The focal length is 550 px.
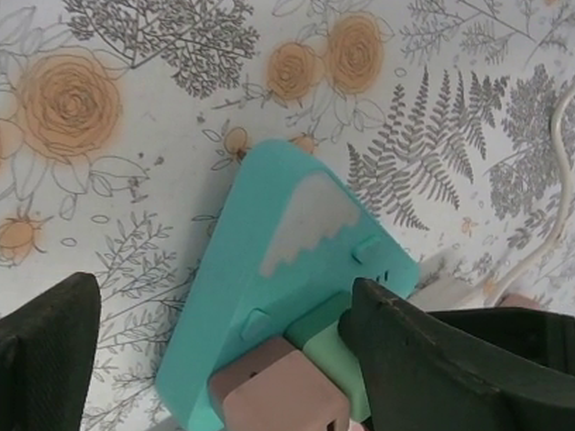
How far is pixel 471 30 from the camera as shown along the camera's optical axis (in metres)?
0.336

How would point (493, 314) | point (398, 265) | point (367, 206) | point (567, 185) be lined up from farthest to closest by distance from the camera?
point (567, 185), point (367, 206), point (398, 265), point (493, 314)

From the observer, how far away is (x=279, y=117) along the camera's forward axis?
0.264m

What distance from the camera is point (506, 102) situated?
377mm

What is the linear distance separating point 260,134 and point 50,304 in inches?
6.39

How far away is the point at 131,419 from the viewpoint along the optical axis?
257 mm

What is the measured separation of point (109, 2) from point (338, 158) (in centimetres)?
14.3

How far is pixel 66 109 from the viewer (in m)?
0.200

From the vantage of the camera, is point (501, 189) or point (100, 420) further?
point (501, 189)

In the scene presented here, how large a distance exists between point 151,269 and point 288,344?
0.068m

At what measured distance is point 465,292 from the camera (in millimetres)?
359

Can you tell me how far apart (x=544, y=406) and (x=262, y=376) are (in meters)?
0.173

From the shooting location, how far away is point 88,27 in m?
0.197

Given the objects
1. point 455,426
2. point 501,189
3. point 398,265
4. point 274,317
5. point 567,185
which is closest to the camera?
point 455,426

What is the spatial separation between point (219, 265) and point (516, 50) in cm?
25.5

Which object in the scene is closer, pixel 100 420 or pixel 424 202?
pixel 100 420

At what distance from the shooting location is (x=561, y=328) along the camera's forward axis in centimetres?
20.7

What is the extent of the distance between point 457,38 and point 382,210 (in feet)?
0.352

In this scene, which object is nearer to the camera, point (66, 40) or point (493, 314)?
point (66, 40)

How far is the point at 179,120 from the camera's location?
23.2 cm

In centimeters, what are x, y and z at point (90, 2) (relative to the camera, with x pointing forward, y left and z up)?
(19.6, 7.2, 7.9)

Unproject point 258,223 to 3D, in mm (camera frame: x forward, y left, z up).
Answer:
(221, 12, -3)

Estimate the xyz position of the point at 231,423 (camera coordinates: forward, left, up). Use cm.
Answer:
(22.1, 2.3, -8.4)
